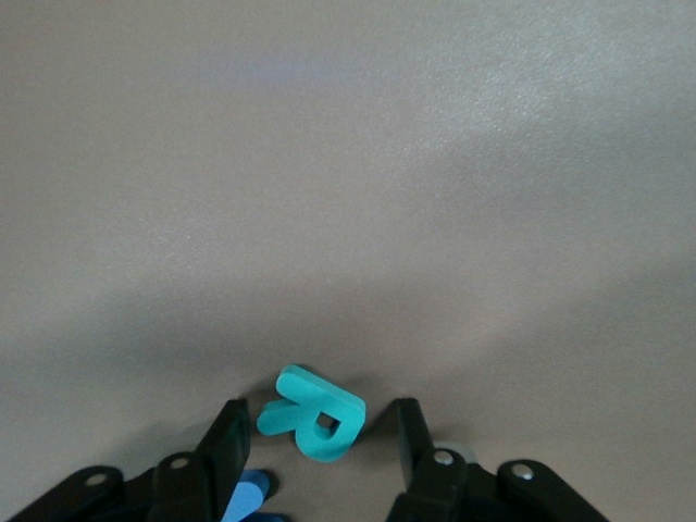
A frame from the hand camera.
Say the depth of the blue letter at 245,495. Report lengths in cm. 15.4 cm
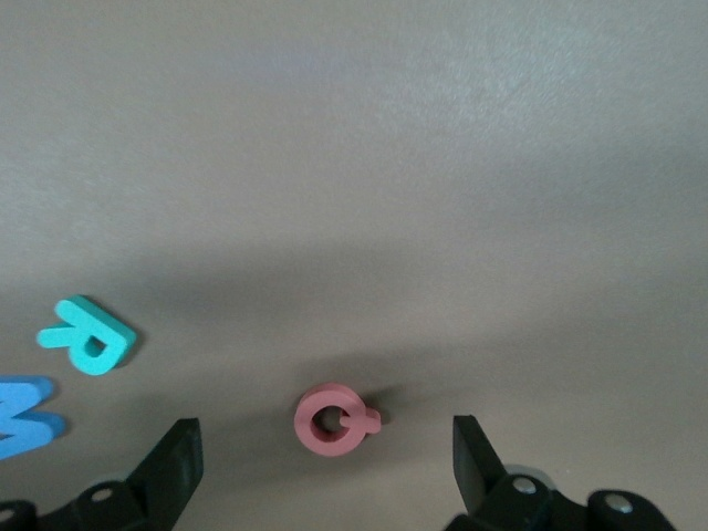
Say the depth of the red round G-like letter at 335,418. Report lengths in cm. 20.1 cm
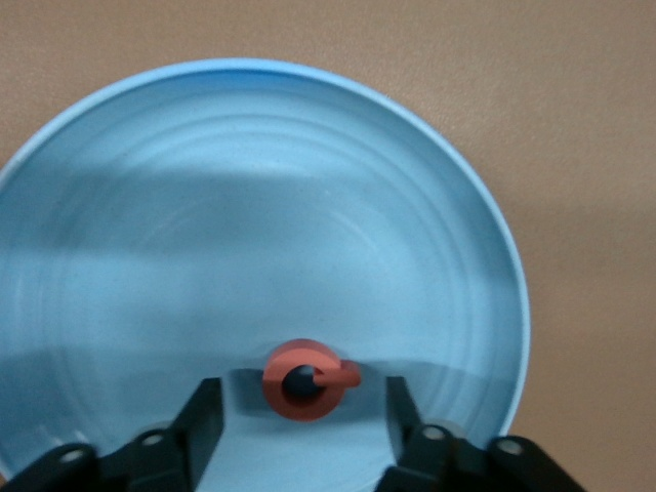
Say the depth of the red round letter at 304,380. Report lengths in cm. 15.9 cm
